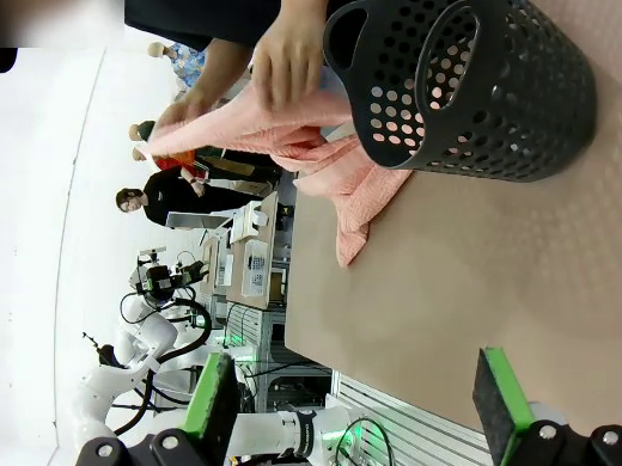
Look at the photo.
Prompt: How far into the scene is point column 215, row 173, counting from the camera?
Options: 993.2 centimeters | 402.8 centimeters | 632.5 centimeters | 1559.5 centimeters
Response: 402.8 centimeters

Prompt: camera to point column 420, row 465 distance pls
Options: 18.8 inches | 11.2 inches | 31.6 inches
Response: 31.6 inches

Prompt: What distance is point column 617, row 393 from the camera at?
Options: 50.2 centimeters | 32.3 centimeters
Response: 32.3 centimeters

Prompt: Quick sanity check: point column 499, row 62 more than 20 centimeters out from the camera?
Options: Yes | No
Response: Yes

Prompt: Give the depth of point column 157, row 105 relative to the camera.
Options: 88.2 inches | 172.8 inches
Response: 172.8 inches

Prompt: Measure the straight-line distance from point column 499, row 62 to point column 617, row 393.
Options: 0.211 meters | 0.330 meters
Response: 0.330 meters

